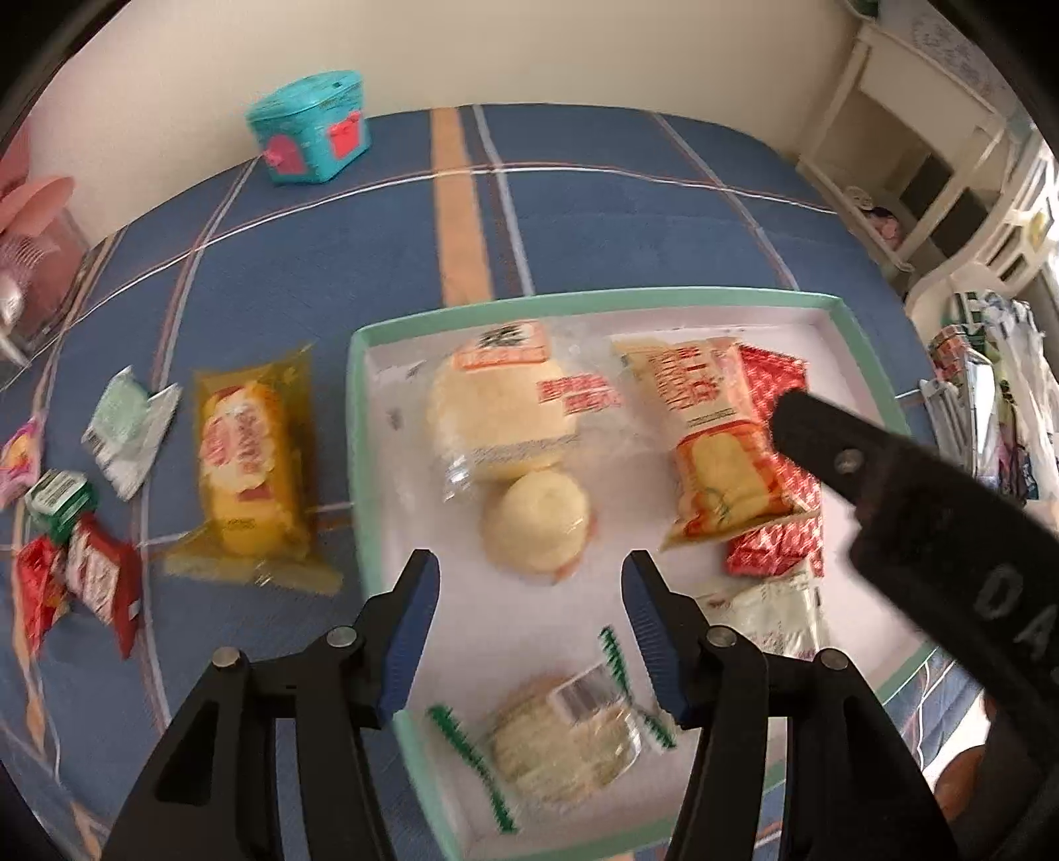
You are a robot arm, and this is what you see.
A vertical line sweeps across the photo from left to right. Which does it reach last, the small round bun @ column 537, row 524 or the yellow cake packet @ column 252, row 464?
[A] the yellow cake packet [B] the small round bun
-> B
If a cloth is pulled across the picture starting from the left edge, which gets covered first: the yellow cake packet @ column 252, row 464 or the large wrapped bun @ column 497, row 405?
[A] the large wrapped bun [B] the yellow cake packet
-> B
